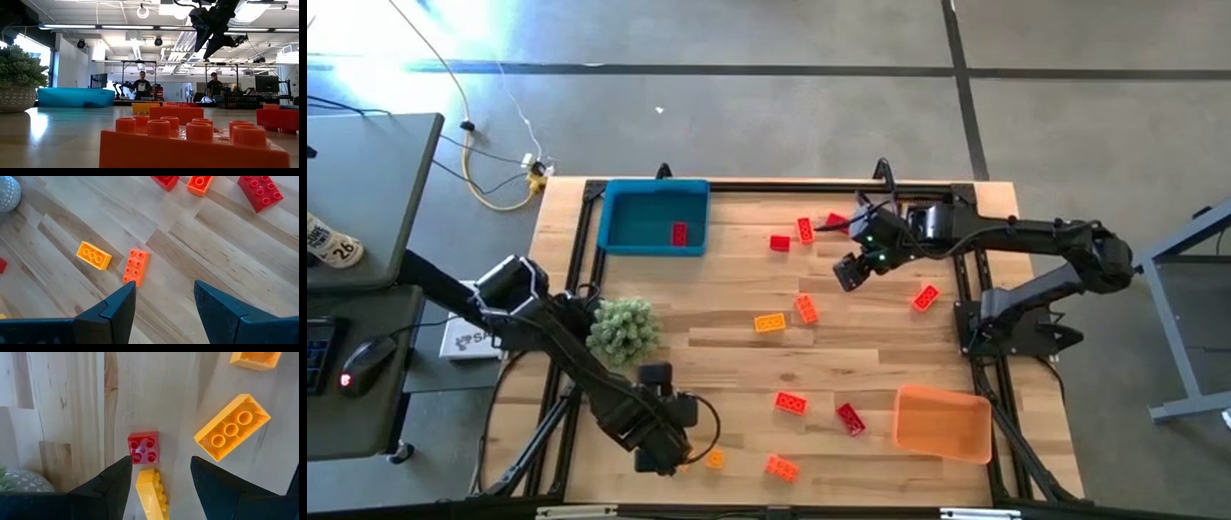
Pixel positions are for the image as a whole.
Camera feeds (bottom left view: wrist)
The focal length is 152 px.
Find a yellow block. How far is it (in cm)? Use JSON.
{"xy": [152, 491], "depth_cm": 16.5}
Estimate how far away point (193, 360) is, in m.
0.153
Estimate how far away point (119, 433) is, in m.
0.181
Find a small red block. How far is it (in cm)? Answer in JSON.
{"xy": [143, 447], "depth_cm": 16.5}
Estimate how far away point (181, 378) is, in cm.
15.9
